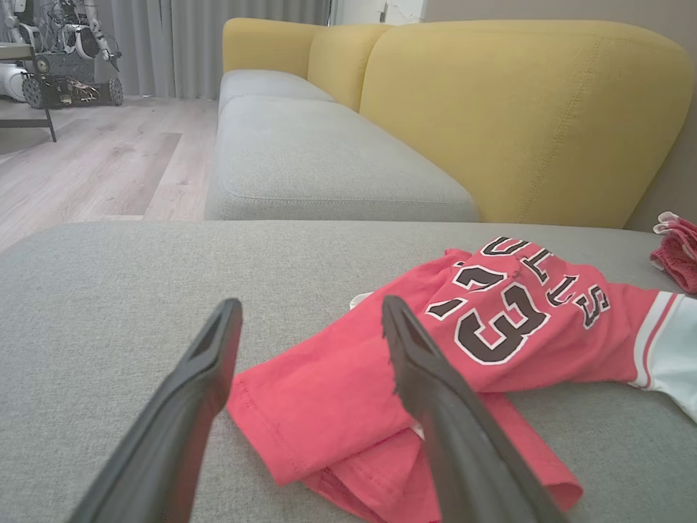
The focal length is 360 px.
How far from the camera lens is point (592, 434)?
0.252m

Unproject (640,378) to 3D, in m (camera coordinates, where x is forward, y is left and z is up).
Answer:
(0.284, -0.224, -0.090)

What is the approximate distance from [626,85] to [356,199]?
19.69 inches

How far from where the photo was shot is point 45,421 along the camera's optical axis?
189mm

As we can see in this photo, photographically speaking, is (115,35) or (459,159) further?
(115,35)

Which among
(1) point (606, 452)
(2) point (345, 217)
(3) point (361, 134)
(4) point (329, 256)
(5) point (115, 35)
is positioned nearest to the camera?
(1) point (606, 452)

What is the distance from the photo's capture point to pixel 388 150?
0.903m

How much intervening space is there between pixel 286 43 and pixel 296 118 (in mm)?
1859

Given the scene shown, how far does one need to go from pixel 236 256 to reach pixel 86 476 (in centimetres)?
23.6

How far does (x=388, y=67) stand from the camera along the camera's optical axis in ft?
4.411

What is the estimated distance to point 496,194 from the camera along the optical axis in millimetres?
806

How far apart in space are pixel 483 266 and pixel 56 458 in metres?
0.319

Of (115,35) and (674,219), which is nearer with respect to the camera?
(674,219)

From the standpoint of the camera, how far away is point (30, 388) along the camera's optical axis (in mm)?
206

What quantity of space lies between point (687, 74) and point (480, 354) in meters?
0.805

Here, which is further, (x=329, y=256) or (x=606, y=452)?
(x=329, y=256)

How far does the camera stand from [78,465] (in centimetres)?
17.3

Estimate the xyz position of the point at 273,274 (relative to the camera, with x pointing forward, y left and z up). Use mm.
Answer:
(348, 75, -13)

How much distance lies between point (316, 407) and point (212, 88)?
3811 mm

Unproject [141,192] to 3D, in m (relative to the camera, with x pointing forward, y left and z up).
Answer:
(1.364, 0.840, 0.284)

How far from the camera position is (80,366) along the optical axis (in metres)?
0.226

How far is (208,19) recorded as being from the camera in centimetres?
306.5

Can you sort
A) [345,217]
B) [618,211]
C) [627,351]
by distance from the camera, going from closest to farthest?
[627,351]
[345,217]
[618,211]
